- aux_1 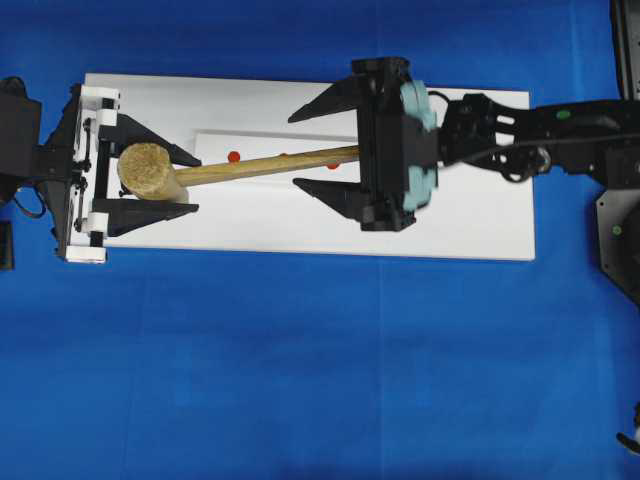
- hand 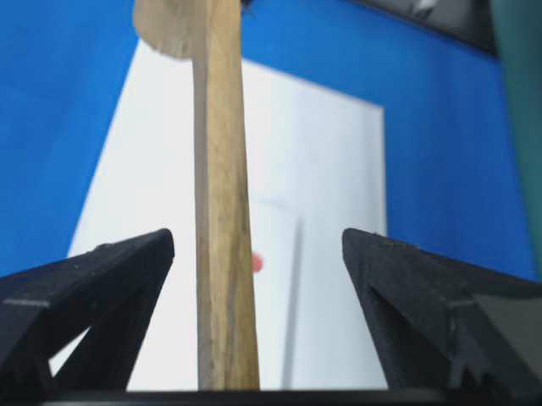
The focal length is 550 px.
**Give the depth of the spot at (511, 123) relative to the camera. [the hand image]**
569 mm.

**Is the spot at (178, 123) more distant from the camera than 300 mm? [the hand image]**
Yep.

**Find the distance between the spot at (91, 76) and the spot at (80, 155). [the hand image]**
76 mm.

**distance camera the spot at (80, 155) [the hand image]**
399 mm.

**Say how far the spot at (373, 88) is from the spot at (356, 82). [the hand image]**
20 mm.

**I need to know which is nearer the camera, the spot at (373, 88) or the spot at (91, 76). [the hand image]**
The spot at (91, 76).

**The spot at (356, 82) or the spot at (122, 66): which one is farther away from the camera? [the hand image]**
The spot at (356, 82).

